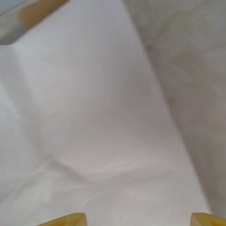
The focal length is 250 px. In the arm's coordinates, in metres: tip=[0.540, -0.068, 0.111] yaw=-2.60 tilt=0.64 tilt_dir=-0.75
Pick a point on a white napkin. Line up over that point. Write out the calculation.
White napkin: pixel (62, 154)
Going straight down, the gripper lands at: (155, 208)
Error right in the picture ≈ -0.059 m
Error up in the picture ≈ 0.031 m
Picture right, in the arm's axes = (cos(yaw), sin(yaw)) = (cos(-2.60), sin(-2.60)) = (-0.857, -0.516)
Picture up, in the arm's axes = (-sin(yaw), cos(yaw)) = (0.516, -0.857)
Move = error right * picture right + error up * picture up = -0.059 * (-0.857, -0.516) + 0.031 * (0.516, -0.857) = (0.067, 0.004) m
Goal = tip + move = (0.540, -0.068) + (0.067, 0.004) = (0.607, -0.064) m
Distance to move = sqrt(0.067^2 + 0.004^2) = 0.067 m
Lined up already (within 0.02 m)? 0.067 >= 0.02, so no
